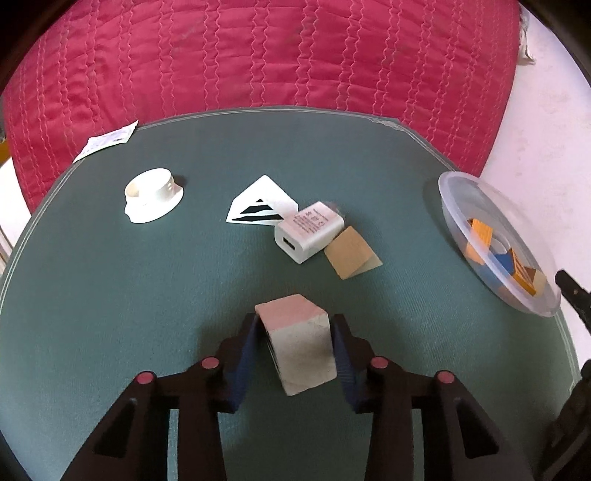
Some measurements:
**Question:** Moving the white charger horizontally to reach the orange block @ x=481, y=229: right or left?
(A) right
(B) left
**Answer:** A

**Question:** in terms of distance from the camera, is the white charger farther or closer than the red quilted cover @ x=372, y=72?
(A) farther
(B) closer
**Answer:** B

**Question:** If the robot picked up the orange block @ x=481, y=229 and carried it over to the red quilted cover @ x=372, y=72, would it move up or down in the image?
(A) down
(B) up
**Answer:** B

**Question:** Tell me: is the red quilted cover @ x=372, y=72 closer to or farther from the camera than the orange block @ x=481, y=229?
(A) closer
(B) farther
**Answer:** B

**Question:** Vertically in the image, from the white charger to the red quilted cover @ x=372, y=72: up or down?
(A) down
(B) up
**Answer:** B

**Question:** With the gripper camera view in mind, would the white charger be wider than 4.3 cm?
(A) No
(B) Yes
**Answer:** A

